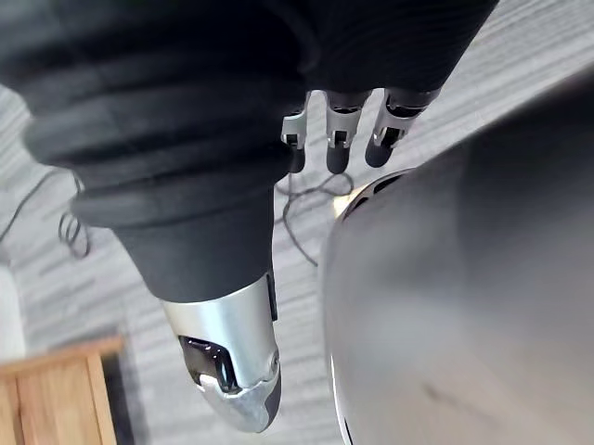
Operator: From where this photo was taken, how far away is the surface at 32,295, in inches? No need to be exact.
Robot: 44in
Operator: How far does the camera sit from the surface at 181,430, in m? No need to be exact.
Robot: 0.75m
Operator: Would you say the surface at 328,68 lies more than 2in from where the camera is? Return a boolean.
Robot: True
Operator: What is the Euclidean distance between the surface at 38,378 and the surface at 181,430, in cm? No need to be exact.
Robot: 38cm
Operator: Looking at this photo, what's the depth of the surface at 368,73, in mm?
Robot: 87mm
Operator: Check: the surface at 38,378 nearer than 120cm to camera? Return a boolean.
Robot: True
